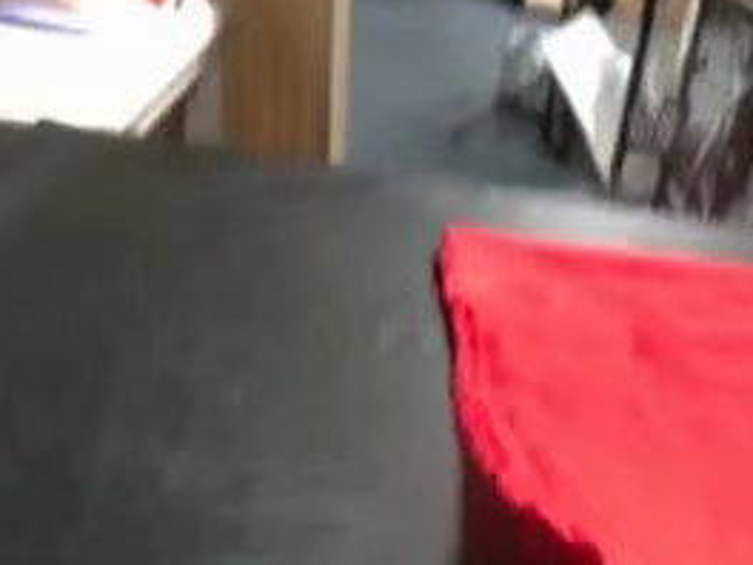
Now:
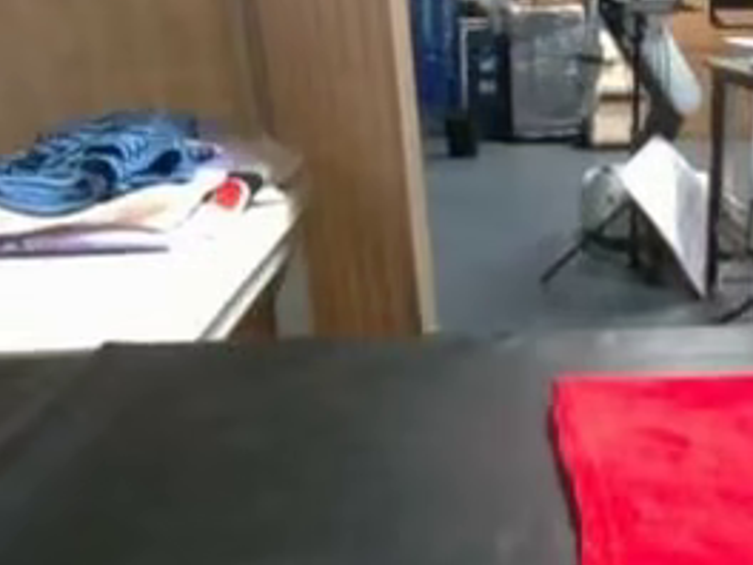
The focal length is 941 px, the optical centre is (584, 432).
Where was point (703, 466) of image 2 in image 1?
[547, 308]
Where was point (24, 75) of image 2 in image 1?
out of view
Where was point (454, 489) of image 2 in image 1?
[347, 293]
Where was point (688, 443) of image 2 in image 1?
[540, 290]
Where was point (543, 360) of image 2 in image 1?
[439, 207]
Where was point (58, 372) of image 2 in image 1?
out of view
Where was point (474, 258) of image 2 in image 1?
[384, 99]
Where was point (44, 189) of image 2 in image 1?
out of view
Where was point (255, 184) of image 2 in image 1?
out of view
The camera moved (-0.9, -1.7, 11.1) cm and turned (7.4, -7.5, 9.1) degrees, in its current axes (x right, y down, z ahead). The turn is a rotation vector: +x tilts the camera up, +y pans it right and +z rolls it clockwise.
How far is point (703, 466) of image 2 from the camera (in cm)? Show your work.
Match in image 1: (547, 308)
Lens distortion: small
Without the rotation = (547, 308) rotated by (-7.4, 7.5, -9.1) degrees = (660, 427)
Parallax in x = 660 − 703 = -43 px
Pixels from centre = 660 − 584 = 76 px
Depth = (focal length × move right − pixels from centre × move ahead) / parallax = (941 × (-0.9) − 76 × 11.1) / (-43) = (-846.9 − 843.6) / (-43) = -1690.5 / (-43) = 39.3 cm
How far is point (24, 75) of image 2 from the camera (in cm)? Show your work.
Match in image 1: out of view, so can't triangulate
Depth by eye ≈ 114.8 cm
